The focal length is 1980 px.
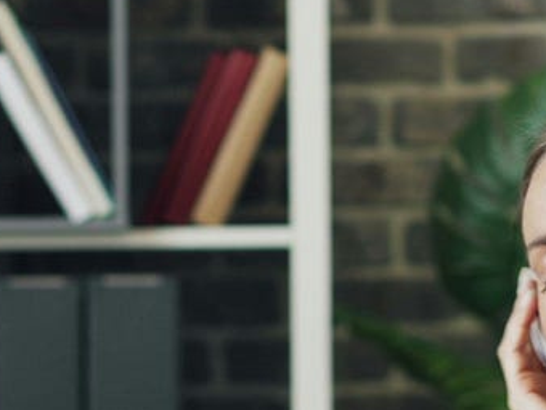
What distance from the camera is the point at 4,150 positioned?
3.01m

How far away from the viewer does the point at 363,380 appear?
3.05 metres

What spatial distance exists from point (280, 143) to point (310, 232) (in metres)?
0.43

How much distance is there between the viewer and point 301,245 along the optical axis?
2641mm

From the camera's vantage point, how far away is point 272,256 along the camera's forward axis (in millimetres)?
3058

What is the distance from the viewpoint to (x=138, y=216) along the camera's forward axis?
293cm

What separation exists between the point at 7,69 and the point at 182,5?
1.56 ft

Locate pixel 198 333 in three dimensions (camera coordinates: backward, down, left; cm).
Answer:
(-305, 20, 12)

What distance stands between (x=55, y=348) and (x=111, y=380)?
0.29 ft

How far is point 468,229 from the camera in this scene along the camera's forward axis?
278cm

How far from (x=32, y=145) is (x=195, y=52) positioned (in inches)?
19.0

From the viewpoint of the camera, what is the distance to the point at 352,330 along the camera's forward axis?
2727 millimetres

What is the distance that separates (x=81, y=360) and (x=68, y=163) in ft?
0.87

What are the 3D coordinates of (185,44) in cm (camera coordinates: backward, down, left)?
(-305, -25, 14)

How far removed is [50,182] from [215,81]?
28 centimetres

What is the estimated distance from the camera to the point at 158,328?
2638mm

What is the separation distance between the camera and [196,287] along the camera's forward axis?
3.06 meters

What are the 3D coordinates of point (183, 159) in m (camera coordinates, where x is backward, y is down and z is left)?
(-2.75, -0.06, 0.12)
